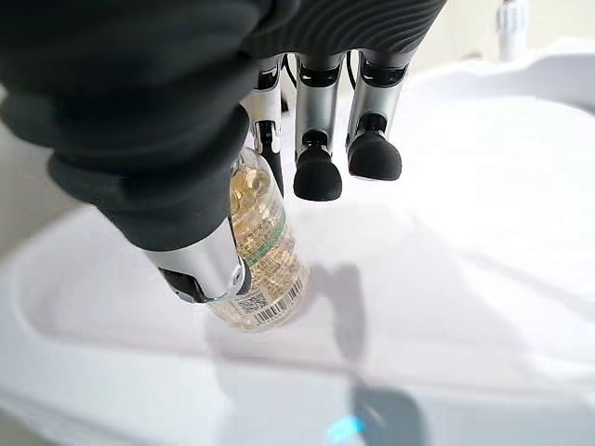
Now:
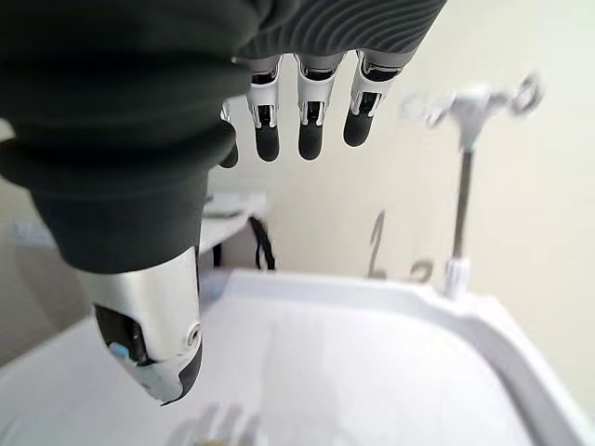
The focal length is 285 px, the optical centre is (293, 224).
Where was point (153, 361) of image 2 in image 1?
on the gripper
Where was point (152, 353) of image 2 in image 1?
on the gripper
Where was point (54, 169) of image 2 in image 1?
on the gripper
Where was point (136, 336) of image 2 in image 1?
on the gripper
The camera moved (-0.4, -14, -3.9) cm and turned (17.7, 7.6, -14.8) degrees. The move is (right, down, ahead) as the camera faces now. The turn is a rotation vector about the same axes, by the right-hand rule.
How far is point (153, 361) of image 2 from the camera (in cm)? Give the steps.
In image 1: it moves with the camera, so can't triangulate
Estimated depth ≈ 7.0 cm
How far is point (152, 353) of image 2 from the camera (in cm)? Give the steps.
In image 1: it moves with the camera, so can't triangulate
Estimated depth ≈ 6.9 cm
